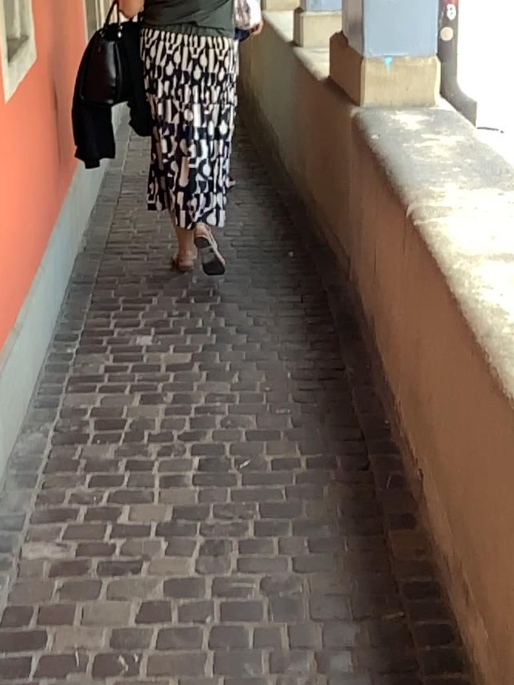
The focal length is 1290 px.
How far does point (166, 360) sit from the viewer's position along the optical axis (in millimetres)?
4247

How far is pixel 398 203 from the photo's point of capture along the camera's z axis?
3.83 m

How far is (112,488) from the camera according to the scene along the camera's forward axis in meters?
3.37

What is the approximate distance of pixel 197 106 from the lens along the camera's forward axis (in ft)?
16.3

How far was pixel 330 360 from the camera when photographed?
4229 millimetres

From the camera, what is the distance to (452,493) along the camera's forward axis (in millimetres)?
2553

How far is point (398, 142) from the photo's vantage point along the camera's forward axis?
430 cm

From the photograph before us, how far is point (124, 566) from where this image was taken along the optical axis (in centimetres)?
297

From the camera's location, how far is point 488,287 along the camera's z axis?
107 inches
